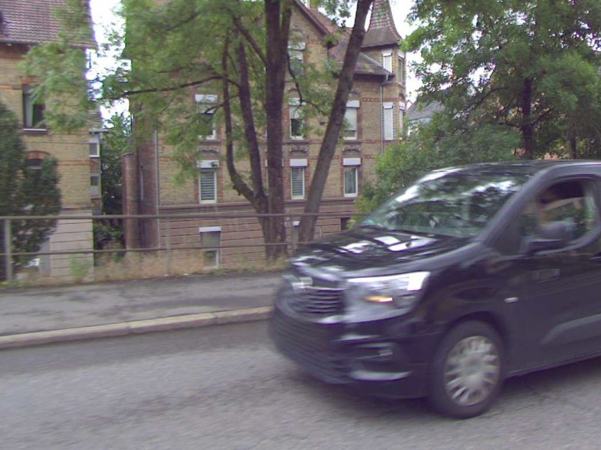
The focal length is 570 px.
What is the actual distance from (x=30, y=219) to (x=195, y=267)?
2668 mm

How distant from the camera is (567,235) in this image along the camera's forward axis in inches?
173

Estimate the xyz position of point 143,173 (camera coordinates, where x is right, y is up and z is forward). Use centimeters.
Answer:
(-866, 279, 3214)

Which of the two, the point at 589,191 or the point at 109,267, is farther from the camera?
the point at 109,267

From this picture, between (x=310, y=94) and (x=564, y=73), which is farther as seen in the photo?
(x=310, y=94)

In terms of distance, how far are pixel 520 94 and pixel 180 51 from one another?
11.6 m

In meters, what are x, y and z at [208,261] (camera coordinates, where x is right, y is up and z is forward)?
(-1.41, -0.52, 8.93)

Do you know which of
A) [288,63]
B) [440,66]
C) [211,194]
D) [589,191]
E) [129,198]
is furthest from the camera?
[129,198]

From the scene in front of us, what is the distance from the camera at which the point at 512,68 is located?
15799 mm

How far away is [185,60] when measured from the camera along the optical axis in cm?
1261

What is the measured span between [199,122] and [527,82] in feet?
34.6

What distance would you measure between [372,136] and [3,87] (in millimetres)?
18810

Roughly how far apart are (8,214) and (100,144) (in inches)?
1754

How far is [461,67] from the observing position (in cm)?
1658

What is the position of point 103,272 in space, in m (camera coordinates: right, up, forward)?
(-2.72, -0.61, 8.15)

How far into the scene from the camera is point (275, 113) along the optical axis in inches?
461

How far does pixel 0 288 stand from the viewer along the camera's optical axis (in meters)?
7.28

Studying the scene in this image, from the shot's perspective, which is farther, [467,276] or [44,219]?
[44,219]

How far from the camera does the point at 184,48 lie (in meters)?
12.2

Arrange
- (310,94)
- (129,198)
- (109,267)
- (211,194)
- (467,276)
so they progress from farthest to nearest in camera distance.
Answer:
1. (129,198)
2. (211,194)
3. (310,94)
4. (109,267)
5. (467,276)

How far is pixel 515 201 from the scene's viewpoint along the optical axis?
6.10 m

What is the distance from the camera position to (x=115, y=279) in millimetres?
7951

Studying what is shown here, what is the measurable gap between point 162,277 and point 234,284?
3.53ft
